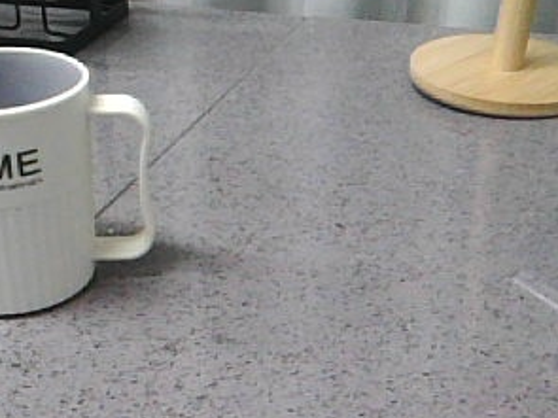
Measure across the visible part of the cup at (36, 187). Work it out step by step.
Actual size ≈ 11.5 cm
Opposite edges: (2, 47), (64, 297)
Size in the image = sqrt((64 - 2)^2 + (297 - 47)^2) = 258 px
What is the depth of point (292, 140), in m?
0.568
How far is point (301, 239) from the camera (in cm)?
46.3
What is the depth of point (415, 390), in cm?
36.0
